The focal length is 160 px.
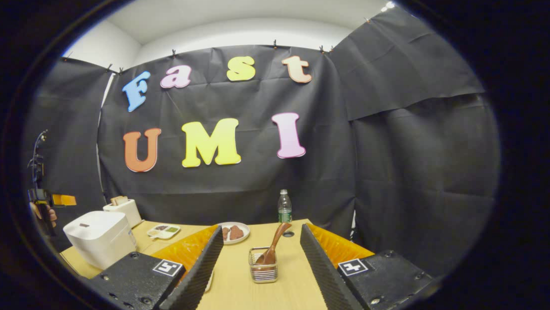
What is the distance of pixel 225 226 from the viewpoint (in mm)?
695

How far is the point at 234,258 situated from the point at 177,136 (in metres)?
0.830

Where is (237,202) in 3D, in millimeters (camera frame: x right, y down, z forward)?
(-215, 312, 884)

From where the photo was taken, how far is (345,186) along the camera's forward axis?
979 millimetres

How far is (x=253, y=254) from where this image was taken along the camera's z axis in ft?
1.359

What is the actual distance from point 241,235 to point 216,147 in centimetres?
57.9

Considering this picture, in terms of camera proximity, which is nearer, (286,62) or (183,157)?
(183,157)

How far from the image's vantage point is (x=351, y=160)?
3.260 feet

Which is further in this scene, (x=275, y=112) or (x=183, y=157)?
(x=275, y=112)

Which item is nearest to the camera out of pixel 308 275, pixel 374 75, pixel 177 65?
pixel 308 275

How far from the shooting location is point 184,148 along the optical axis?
0.864 meters

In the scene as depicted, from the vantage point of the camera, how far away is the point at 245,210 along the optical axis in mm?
885

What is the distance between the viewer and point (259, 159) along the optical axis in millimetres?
937

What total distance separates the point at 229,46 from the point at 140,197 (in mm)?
1447

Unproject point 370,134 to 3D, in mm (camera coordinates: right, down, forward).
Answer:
(586, -148, 857)

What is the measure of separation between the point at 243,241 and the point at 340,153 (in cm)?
81.3

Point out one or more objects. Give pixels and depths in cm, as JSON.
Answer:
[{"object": "holder", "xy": [263, 270], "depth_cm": 32.9}]

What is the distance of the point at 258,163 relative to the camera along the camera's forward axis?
93.3 centimetres
